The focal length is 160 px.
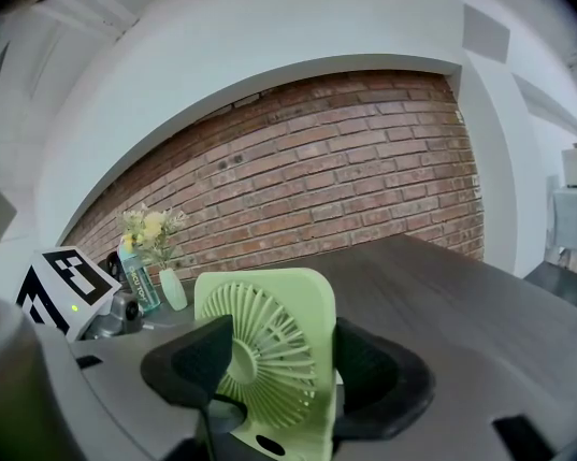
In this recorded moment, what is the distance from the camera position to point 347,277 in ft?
1.196

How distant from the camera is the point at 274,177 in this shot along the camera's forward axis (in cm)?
60.0

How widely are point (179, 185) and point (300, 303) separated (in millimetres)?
799

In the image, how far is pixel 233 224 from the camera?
0.642 m

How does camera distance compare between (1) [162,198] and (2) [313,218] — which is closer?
(2) [313,218]

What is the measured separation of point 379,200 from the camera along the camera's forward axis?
56.4 centimetres

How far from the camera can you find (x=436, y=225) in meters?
0.543

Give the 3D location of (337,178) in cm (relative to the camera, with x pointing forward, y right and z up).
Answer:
(57.4, 18.1, 19.1)

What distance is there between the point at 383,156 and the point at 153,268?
122.5cm

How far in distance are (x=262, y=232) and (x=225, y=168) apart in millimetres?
306

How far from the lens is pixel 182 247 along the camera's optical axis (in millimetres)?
688

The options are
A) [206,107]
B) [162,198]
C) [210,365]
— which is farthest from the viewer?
[162,198]

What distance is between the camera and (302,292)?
7.7 cm

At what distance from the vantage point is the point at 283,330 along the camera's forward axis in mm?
79

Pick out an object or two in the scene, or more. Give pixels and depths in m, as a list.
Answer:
- fan (276, 335): 0.080 m

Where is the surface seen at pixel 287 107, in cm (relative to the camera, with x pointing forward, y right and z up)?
(55.8, -0.3, 48.0)

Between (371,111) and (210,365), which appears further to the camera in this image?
(371,111)

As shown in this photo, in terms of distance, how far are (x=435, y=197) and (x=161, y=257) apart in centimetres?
100.1
